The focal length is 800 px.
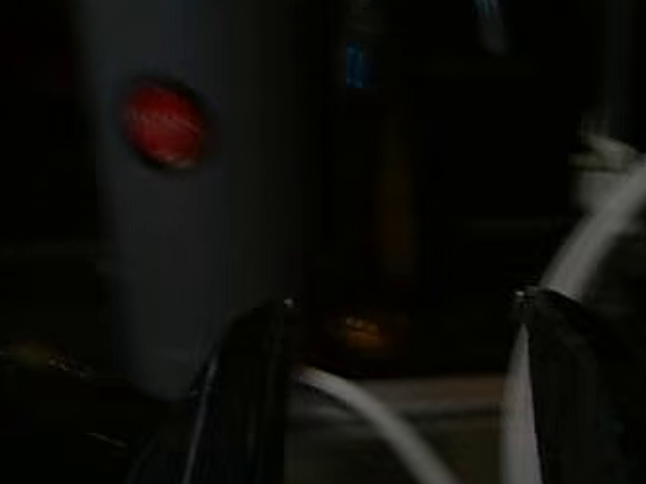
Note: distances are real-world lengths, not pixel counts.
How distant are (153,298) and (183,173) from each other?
0.231ft

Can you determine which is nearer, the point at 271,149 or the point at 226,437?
the point at 226,437

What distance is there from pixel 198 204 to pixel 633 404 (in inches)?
13.11

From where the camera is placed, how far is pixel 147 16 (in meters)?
0.37

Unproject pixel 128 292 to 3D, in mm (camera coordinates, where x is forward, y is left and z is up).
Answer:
(422, 103, -26)

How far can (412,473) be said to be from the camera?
1.402ft

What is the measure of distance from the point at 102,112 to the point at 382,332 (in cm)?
20.8

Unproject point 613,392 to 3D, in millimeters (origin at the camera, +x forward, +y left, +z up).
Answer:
(81, -30, -15)

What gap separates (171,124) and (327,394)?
170 millimetres

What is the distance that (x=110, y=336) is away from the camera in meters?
0.50

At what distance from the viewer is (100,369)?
0.46 metres

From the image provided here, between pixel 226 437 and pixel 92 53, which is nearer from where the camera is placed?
pixel 226 437

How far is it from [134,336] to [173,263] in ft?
0.16

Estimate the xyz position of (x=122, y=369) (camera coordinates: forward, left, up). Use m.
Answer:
(0.447, 0.112, -0.070)

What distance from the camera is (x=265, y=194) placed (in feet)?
1.34

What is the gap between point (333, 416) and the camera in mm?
436

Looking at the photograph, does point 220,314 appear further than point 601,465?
Yes

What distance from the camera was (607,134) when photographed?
0.46 meters

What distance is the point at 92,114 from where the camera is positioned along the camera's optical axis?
402 mm

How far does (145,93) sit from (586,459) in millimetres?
335

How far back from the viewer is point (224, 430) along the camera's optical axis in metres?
0.08
